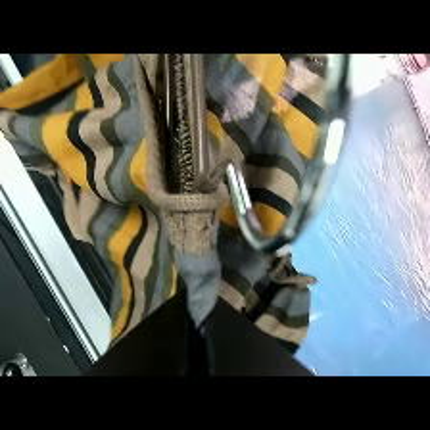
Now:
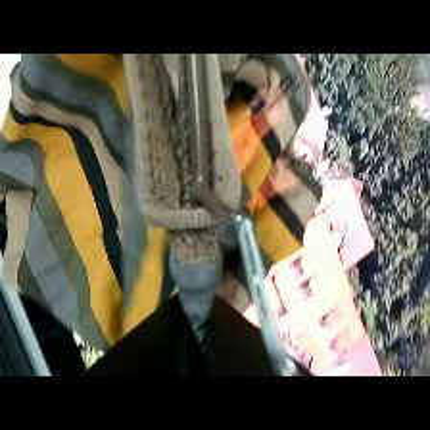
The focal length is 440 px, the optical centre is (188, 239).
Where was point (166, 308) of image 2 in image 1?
on the gripper
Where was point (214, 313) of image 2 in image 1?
on the gripper
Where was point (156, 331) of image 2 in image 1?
on the gripper
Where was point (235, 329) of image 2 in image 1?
on the gripper
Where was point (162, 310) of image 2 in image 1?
on the gripper
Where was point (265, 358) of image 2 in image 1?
on the gripper
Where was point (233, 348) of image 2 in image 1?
on the gripper
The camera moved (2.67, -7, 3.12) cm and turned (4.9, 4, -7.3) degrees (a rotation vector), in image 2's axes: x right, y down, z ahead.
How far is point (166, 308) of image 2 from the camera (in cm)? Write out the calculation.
Match in image 1: it moves with the camera, so can't triangulate
Depth by eye: about 13.7 cm
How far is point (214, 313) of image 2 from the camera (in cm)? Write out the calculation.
Match in image 1: it moves with the camera, so can't triangulate
Depth by eye: about 13.2 cm
